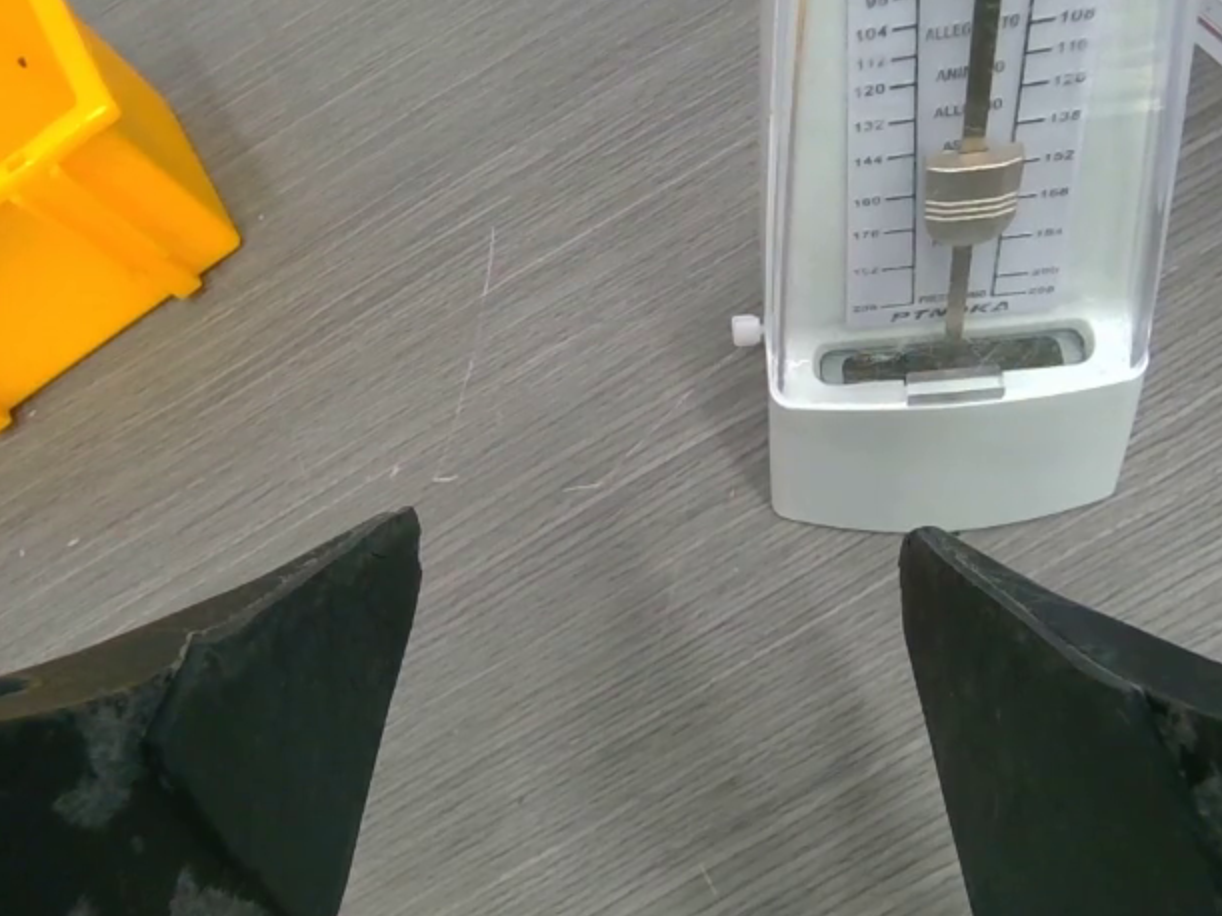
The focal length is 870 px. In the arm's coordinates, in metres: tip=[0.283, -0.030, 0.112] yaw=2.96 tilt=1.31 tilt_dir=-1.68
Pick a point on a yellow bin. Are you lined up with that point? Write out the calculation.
Yellow bin: pixel (21, 211)
Where the gripper would land if it went straight down: (754, 648)
Gap right in the picture ≈ -0.217 m
Gap up in the picture ≈ 0.132 m
Picture right, in the arm's axes = (cos(yaw), sin(yaw)) = (cos(2.96), sin(2.96)) = (-0.984, 0.181)
Picture up, in the arm's axes = (-sin(yaw), cos(yaw)) = (-0.181, -0.984)
Move = gap right × picture right + gap up × picture up = -0.217 × (-0.984, 0.181) + 0.132 × (-0.181, -0.984) = (0.190, -0.169) m
Goal = tip + move = (0.283, -0.030) + (0.190, -0.169) = (0.473, -0.199) m
Length of the move = √(0.190² + (-0.169)²) = 0.254 m
Lined up (within 0.02 m)? 0.254 ≥ 0.02, so no
